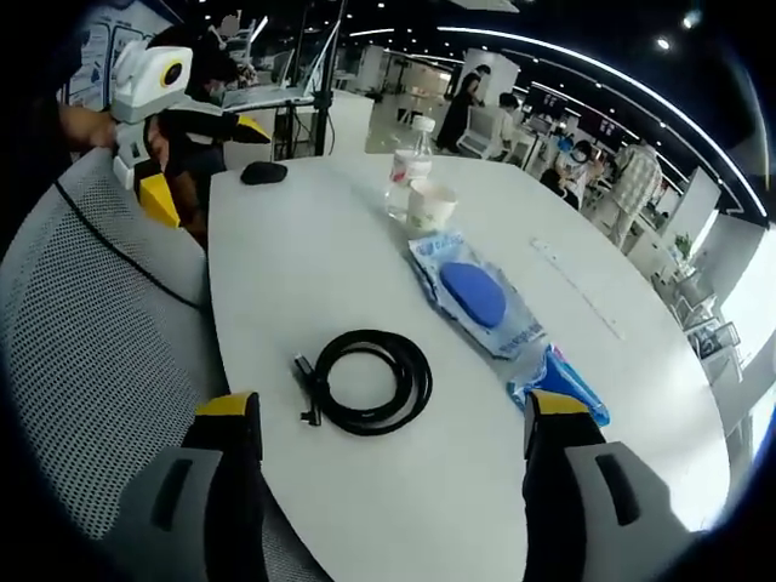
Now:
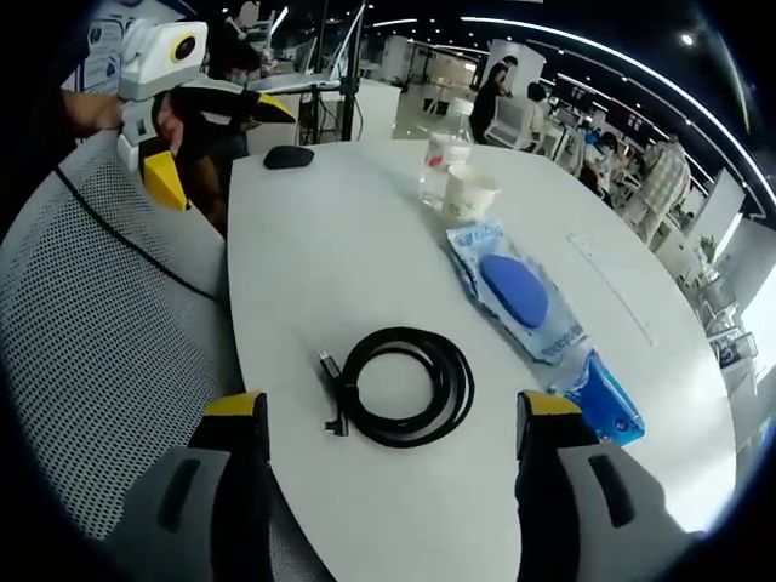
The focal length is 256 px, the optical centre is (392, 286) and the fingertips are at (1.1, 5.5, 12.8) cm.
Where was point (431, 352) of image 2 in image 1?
[393, 351]
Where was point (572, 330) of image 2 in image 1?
[531, 328]
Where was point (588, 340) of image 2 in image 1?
[547, 337]
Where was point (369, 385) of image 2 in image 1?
[338, 381]
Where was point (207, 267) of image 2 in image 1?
[192, 279]
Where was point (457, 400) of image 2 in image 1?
[419, 393]
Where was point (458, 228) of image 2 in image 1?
[420, 239]
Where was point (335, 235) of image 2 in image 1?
[307, 248]
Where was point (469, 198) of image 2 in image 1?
[430, 210]
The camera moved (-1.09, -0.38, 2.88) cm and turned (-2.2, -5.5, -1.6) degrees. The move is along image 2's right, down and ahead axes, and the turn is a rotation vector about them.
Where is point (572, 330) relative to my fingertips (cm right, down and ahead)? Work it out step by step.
Same point in image 1: (531, 328)
Lens distortion: too large to triangulate
Estimated depth: about 24.8 cm
Right of the camera: about 21.6 cm
Down from the camera: about 5.3 cm
From the fingertips = (right, down, depth) - fingertips = (21.6, 5.3, 24.8) - (1.1, 5.5, 12.8) = (20.5, -0.2, 12.0) cm
Is that point where the fingertips would close? no
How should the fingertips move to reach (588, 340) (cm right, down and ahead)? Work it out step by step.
Same point in image 1: (547, 337)
Lens distortion: too large to triangulate
Estimated depth: about 23.8 cm
Right of the camera: about 23.8 cm
Down from the camera: about 6.6 cm
From the fingertips = (right, down, depth) - fingertips = (23.8, 6.6, 23.8) - (1.1, 5.5, 12.8) = (22.7, 1.1, 11.0) cm
Is that point where the fingertips would close? no
